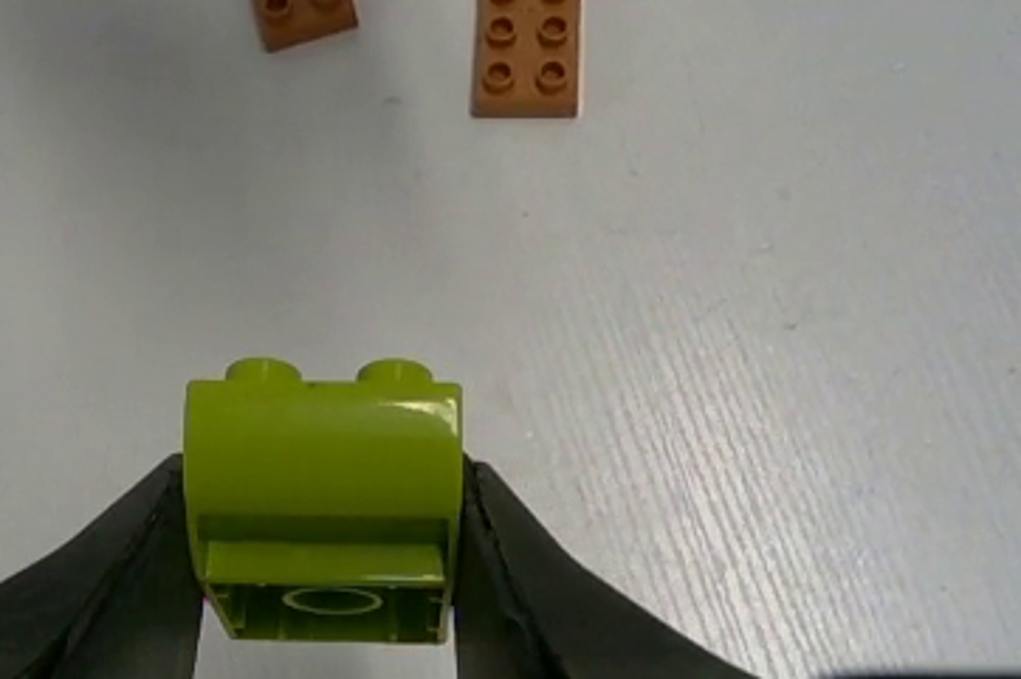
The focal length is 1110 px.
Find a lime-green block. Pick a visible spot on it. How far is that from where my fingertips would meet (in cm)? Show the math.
Where the fingertips would meet: pixel (332, 486), depth ~ 14.9 cm
Lime-green block: pixel (325, 488), depth ~ 12.5 cm
Ahead = object depth - fingertip depth = 12.5 - 14.9 = -2.4 cm
Right of the fingertips ~ 0.0 cm
Down from the fingertips ~ -0.2 cm
Straight-line distance = sqrt(ahead**2 + right**2 + down**2) = sqrt((-2.4)**2 + 0.0**2 + (-0.2)**2) = 2.4 cm
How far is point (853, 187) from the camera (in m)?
0.322
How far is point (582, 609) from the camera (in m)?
0.095
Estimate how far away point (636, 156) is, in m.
0.335
